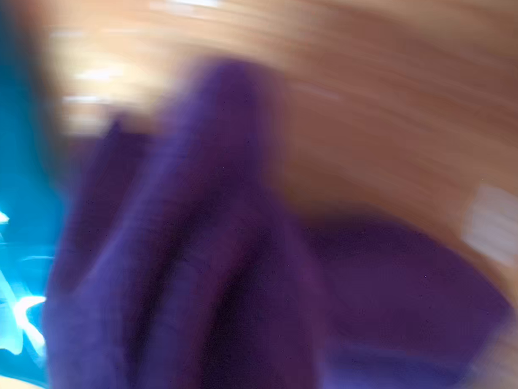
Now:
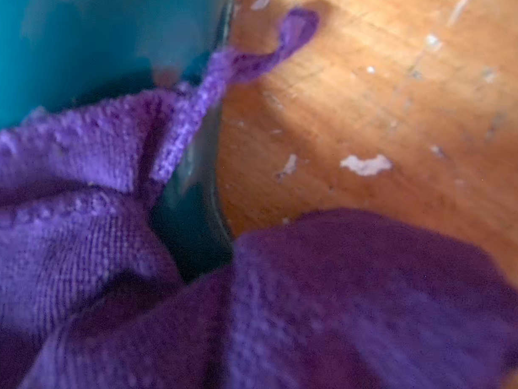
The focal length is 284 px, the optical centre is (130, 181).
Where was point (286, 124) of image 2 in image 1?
[149, 132]
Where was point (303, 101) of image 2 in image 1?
[153, 119]
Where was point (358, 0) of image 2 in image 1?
[163, 70]
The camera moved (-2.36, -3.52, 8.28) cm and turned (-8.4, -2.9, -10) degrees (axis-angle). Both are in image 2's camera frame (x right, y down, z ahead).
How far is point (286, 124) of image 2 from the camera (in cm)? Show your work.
In image 1: (149, 132)
Lens distortion: small
With the camera's turn undone = (149, 132) rotated by (8.4, 2.9, 10) degrees = (177, 93)
Disparity in x = 177 − 286 = -109 px
Pixels from centre = 177 − 130 = 47 px
Depth = (focal length × move right − pixels from centre × move ahead) / disparity = (284 × (-2.36) − 47 × 8.28) / (-109) = (-670.24 − 389.16) / (-109) = -1059.4 / (-109) = 9.7 cm
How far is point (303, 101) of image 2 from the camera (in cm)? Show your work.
In image 1: (153, 119)
Lens distortion: small, but non-square pixels can throw off triangulation
Depth by eye ≈ 9.2 cm
